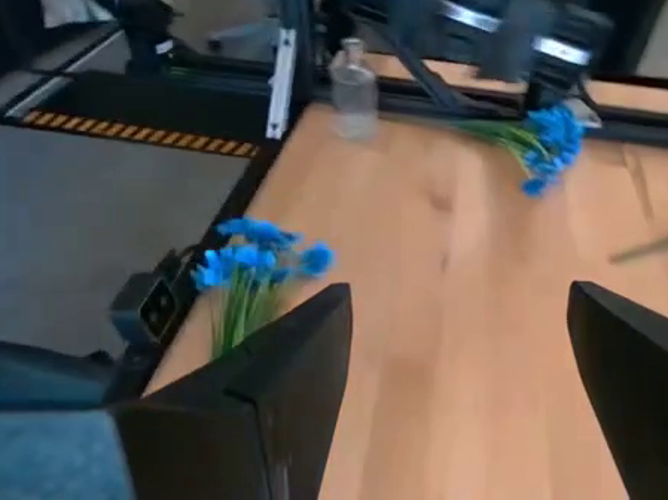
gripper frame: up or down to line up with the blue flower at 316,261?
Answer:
down
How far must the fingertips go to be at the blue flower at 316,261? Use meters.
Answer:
0.410m
